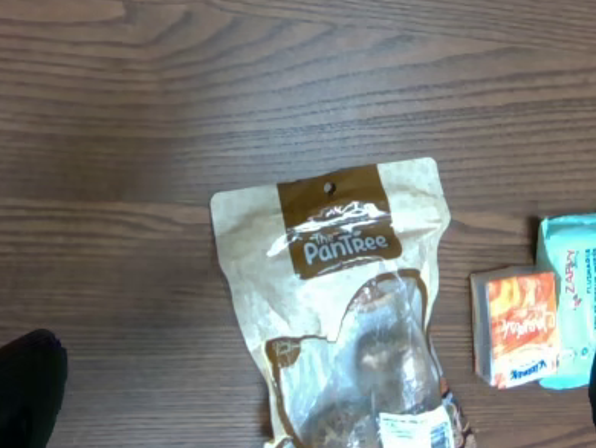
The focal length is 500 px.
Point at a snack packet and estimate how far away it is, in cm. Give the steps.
Pixel: (326, 237)
Edge pixels: (242, 332), (430, 309)
Apparent size = √((430 − 242)² + (332 − 309)²) = 189 px
Actual size ≈ 12.7 cm
Distance from the camera = focal length × actual size ÷ apparent size = 500 × 12.7 ÷ 189 = 33.6 cm
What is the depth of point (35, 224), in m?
0.297
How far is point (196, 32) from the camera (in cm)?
31.0
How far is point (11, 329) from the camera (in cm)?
29.7
